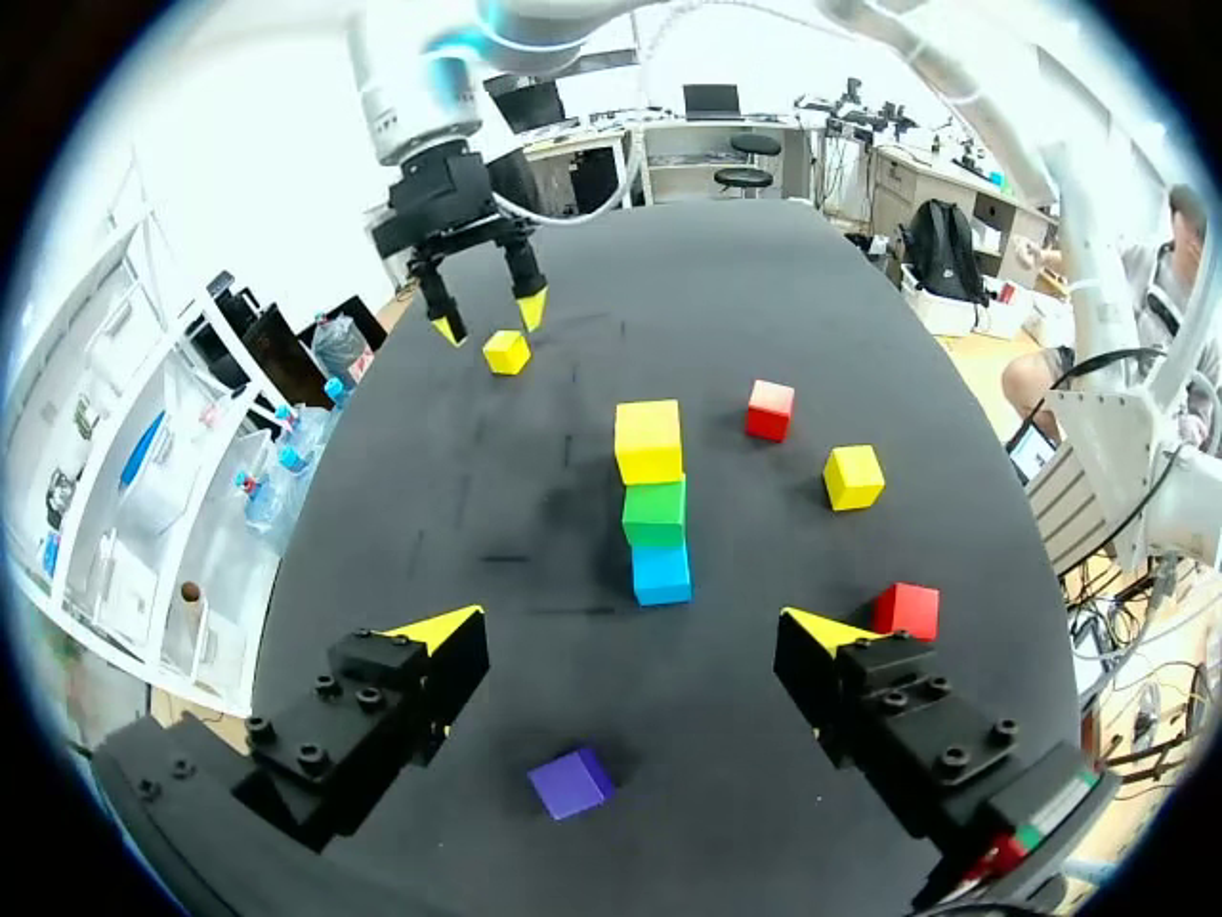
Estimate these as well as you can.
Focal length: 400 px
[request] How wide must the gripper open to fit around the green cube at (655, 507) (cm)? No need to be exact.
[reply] 3cm
